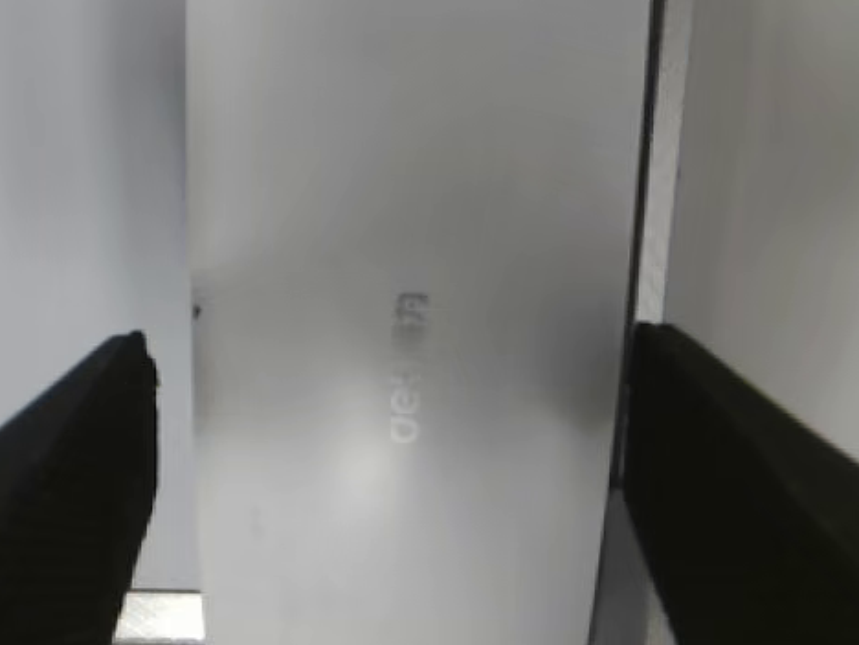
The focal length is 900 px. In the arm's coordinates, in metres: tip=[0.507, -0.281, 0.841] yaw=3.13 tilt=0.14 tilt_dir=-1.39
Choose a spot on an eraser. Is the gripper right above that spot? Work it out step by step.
Eraser: pixel (410, 162)
Spot straight below the gripper: (387, 353)
Error right in the image ~ 0.004 m
Error up in the image ~ 0.028 m
Image right, in the arm's axes = (cos(yaw), sin(yaw)) = (cos(3.13), sin(3.13)) = (-1.000, 0.012)
Image up, in the arm's axes = (-sin(yaw), cos(yaw)) = (-0.012, -1.000)
Move = error right * image right + error up * image up = 0.004 * (-1.000, 0.012) + 0.028 * (-0.012, -1.000) = (-0.004, -0.028) m
New position = tip + move = (0.507, -0.281) + (-0.004, -0.028) = (0.503, -0.309) m
Distance to move = sqrt((-0.004)**2 + (-0.028)**2) = 0.028 m
Lined up (within 0.02 m)? 0.028 >= 0.02, so no
